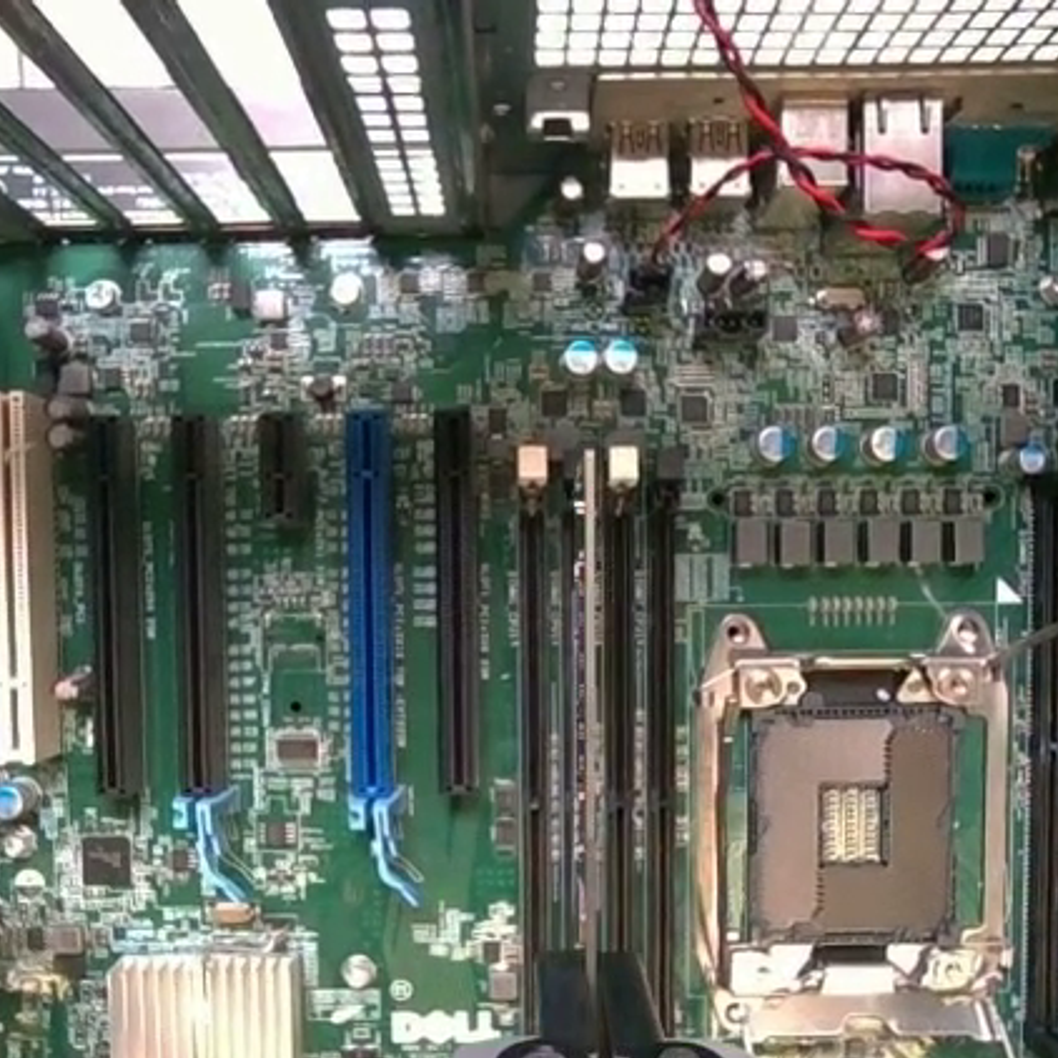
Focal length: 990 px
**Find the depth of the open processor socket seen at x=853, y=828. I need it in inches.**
9.5 in.

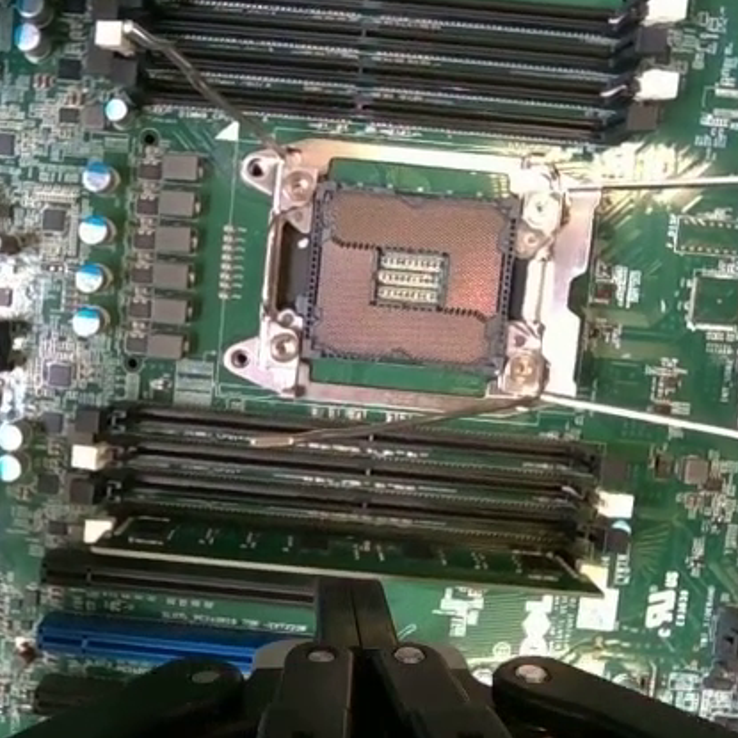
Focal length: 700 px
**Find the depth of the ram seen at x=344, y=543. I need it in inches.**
8.0 in.

